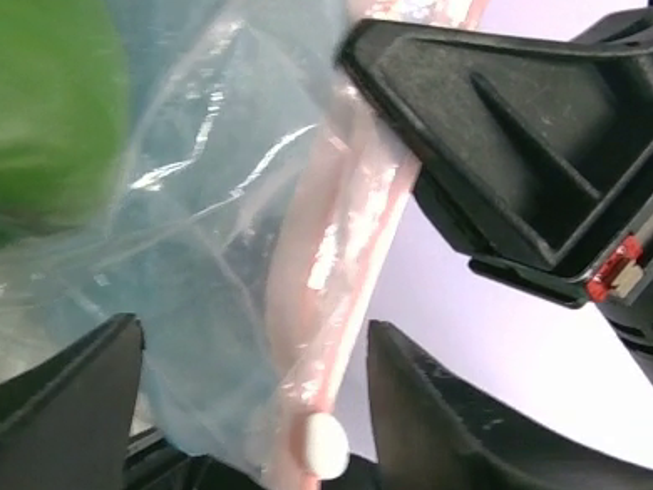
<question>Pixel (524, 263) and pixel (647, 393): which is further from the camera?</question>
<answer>pixel (647, 393)</answer>
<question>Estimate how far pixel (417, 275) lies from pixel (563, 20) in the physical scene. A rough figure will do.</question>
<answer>30 cm</answer>
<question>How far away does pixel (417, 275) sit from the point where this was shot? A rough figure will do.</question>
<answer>72 cm</answer>
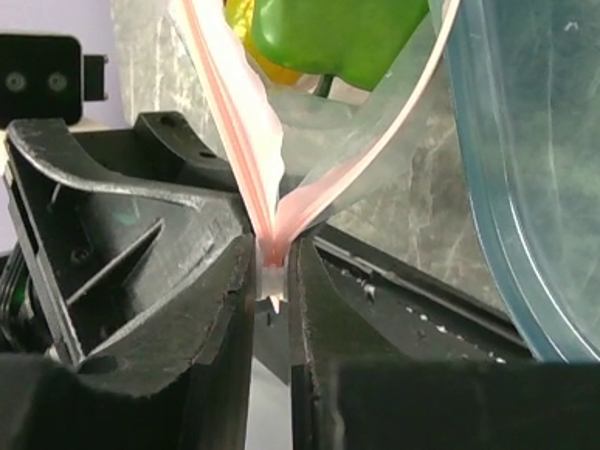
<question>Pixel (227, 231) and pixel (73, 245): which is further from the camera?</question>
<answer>pixel (73, 245)</answer>
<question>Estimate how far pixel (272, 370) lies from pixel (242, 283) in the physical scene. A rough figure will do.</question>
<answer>40 cm</answer>
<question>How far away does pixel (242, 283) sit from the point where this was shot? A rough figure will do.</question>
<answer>12 cm</answer>
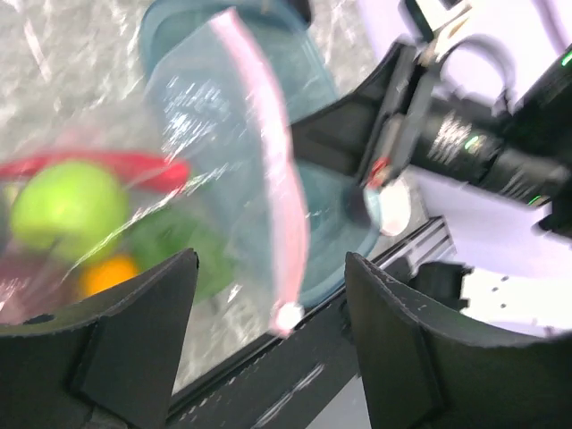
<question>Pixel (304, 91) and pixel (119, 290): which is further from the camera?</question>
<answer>pixel (304, 91)</answer>
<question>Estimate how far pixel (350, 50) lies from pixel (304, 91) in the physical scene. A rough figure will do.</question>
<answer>18 cm</answer>
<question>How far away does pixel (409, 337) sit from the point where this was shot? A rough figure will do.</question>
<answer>7 cm</answer>
